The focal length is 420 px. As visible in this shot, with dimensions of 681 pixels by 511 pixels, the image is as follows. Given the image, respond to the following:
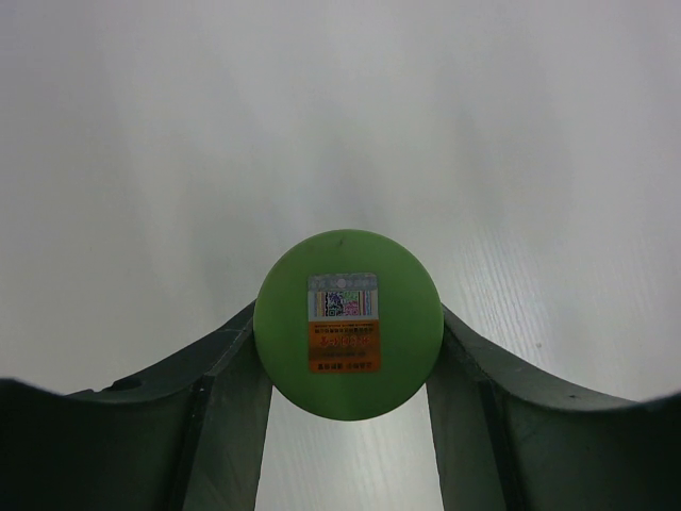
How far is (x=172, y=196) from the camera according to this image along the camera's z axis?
0.743 ft

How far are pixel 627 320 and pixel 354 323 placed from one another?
0.207m

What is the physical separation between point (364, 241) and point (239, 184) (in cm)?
13.7

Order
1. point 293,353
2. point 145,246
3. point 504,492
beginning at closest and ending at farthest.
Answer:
point 504,492
point 293,353
point 145,246

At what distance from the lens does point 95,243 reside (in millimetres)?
223

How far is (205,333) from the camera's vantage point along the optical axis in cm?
22.4

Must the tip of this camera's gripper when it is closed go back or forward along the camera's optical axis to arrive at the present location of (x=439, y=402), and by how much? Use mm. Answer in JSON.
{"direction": "back", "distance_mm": 35}

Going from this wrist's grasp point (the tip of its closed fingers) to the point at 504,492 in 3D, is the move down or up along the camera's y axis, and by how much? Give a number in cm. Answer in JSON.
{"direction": "down", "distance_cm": 2.1}

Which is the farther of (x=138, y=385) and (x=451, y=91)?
(x=451, y=91)

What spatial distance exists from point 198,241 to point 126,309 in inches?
2.09

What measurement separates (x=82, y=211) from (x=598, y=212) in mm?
290

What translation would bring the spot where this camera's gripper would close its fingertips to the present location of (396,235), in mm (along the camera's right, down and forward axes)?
(27, -30, 83)

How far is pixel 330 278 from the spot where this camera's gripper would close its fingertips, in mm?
42

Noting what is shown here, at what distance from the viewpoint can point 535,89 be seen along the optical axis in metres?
0.241

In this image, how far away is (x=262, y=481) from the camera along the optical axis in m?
0.222

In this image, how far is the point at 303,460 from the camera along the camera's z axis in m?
0.224

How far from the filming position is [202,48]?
0.231 meters

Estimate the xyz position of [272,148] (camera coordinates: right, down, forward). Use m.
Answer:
(-0.041, -0.060, 0.231)

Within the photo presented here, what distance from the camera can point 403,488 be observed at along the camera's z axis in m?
0.226

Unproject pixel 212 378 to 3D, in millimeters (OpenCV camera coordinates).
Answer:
(-25, 23, 79)

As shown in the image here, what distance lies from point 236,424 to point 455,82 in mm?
218

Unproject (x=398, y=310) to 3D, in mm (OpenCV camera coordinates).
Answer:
(14, 14, 108)

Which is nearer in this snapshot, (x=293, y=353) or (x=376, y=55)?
(x=293, y=353)

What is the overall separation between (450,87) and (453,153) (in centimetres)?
3.9

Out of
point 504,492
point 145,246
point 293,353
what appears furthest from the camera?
point 145,246

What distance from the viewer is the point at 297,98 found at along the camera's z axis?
0.233 meters

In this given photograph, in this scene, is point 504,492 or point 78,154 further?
point 78,154
